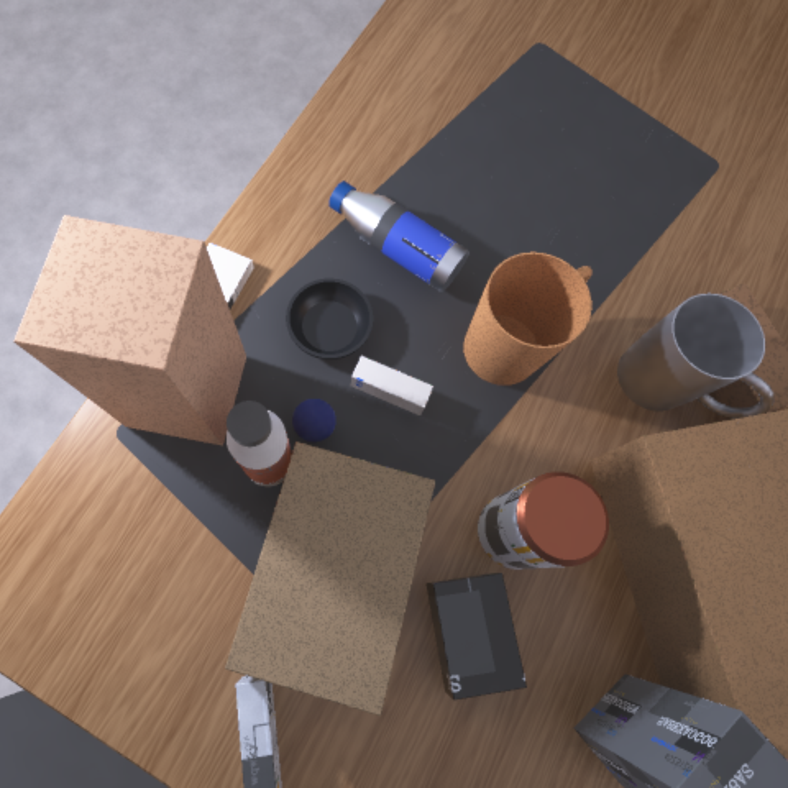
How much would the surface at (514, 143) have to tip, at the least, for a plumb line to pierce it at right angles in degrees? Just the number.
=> 0
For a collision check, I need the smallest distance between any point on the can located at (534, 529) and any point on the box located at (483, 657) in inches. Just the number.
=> 0.4
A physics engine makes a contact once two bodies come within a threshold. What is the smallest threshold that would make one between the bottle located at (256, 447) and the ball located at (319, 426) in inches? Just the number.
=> 0.5
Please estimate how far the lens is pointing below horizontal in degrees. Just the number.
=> 71
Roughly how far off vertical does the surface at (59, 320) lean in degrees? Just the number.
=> 90
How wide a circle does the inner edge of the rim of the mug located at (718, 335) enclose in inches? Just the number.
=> 2.9
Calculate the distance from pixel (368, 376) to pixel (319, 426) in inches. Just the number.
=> 2.6
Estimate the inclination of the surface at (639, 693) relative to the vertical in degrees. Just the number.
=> 0
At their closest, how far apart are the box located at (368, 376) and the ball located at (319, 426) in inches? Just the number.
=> 1.3
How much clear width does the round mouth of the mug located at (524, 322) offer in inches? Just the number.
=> 3.3
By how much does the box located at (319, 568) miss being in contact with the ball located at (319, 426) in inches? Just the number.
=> 0.6
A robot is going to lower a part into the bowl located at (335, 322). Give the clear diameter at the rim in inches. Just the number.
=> 3.0
